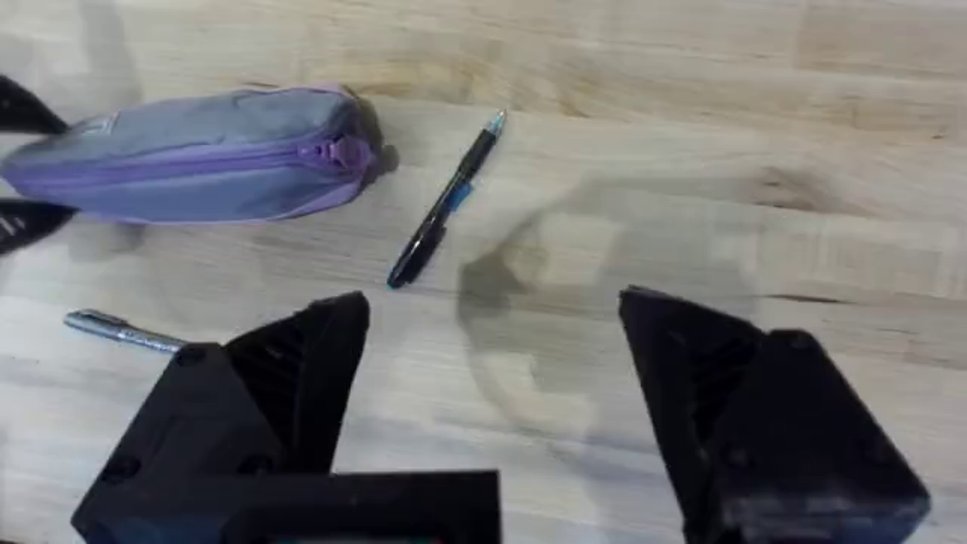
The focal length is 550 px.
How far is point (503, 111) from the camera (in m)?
0.380
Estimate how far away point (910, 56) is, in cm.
35.2
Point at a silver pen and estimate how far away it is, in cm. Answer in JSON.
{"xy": [92, 322], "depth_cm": 41.4}
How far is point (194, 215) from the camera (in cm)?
35.0
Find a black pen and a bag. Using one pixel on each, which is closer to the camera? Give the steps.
Black pen: pixel (428, 234), depth ≈ 38.6 cm
Bag: pixel (247, 156), depth ≈ 30.7 cm
Comparison: 30.7 < 38.6
Closer to the camera: bag
